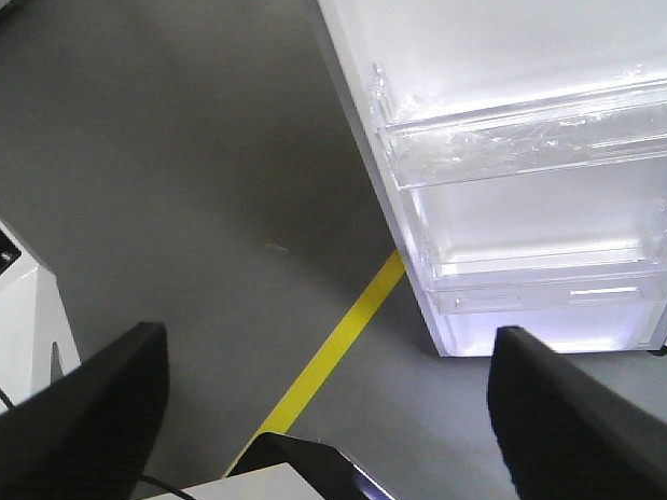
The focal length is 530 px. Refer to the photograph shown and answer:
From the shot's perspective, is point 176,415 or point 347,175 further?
point 347,175

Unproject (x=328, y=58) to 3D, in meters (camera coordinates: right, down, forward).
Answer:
(-0.004, -0.152, 0.420)

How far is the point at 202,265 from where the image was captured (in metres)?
1.383

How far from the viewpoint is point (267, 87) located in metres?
1.713

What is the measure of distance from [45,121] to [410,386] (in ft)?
5.638

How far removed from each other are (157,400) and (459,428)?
96.0 cm

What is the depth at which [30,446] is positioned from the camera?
70mm

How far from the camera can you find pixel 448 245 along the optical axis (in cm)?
67.2

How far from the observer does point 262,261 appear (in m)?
1.333

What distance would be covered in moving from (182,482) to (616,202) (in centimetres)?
95.5

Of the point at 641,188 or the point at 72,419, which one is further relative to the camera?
the point at 641,188

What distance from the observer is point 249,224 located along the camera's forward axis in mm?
1413

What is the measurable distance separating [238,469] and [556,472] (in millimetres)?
1053

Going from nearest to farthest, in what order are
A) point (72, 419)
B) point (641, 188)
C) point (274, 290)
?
1. point (72, 419)
2. point (641, 188)
3. point (274, 290)

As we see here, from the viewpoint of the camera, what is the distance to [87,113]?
1942 mm

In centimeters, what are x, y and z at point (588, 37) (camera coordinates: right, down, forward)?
(19.8, -16.5, 41.1)

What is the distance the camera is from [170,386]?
3.990ft

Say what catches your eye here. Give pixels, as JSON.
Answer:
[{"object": "white box", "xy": [16, 310]}]
